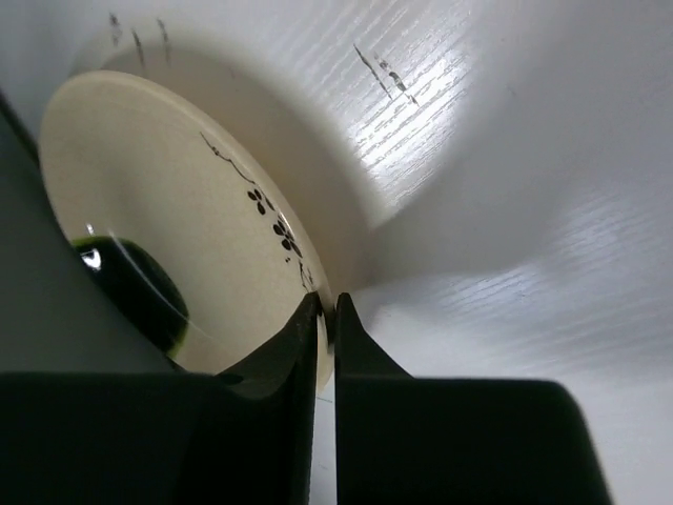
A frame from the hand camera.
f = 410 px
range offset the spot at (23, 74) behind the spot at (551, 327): 4.6 centimeters
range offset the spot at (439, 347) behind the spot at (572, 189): 4.9 centimeters
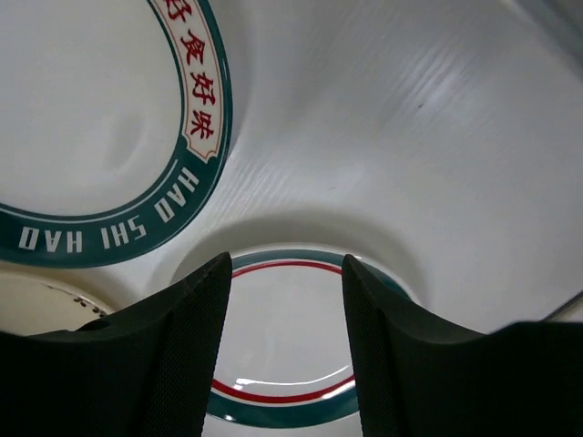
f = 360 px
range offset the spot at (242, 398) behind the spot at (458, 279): 4.6 centimeters
